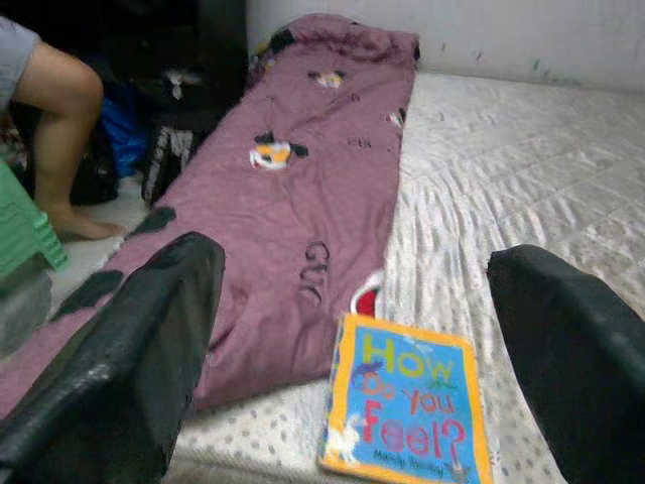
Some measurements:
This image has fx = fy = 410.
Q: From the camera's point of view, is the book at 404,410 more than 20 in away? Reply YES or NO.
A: NO
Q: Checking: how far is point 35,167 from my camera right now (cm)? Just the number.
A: 101.8
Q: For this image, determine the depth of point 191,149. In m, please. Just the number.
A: 1.198
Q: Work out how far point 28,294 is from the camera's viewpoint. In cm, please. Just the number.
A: 103.6
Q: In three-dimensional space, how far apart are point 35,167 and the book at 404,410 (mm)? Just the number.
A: 1056
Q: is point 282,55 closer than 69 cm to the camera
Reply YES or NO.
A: NO
